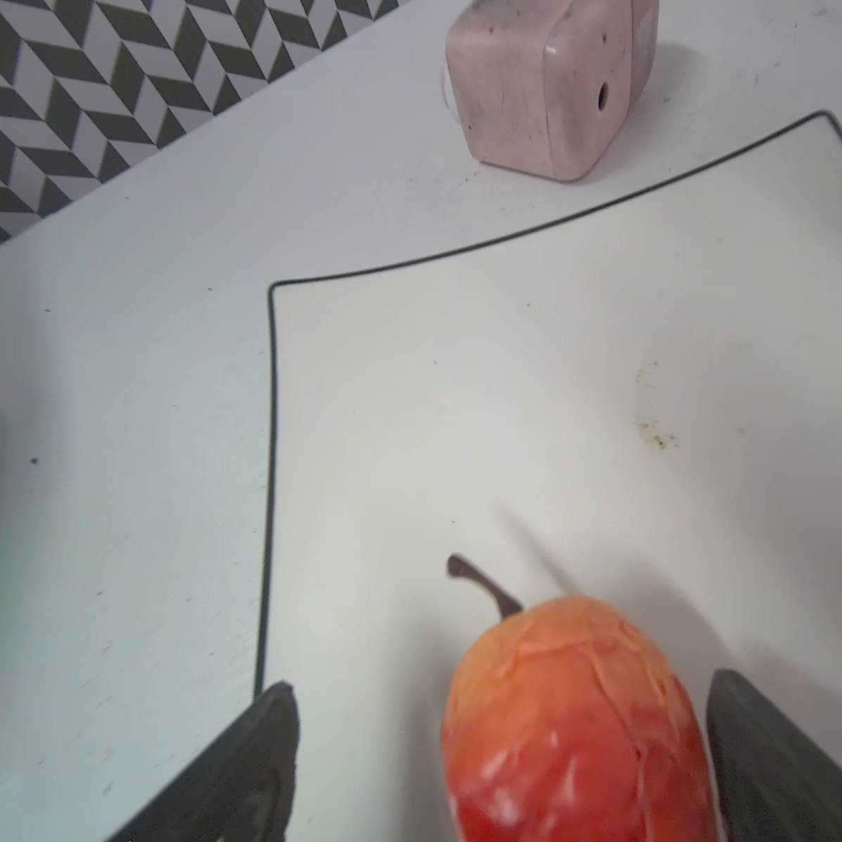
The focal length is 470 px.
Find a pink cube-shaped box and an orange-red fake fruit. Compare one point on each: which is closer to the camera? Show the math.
Pink cube-shaped box: at (553, 88), depth ≈ 18.1 cm
Orange-red fake fruit: at (574, 714), depth ≈ 7.8 cm
Comparison: 7.8 < 18.1
Closer: orange-red fake fruit
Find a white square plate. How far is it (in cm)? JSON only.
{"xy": [567, 379], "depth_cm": 16.6}
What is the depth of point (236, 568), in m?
0.16
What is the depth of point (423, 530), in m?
0.15
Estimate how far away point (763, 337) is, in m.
0.16
